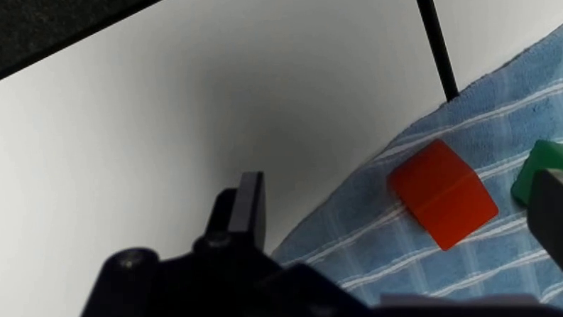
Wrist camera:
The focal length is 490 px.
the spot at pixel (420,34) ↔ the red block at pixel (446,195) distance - 11.1 cm
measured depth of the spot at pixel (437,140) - 36.2 cm
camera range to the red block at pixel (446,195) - 33.0 cm
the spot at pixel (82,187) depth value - 34.6 cm
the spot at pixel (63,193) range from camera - 34.6 cm
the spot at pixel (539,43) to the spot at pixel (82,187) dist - 34.1 cm
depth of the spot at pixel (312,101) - 34.0 cm
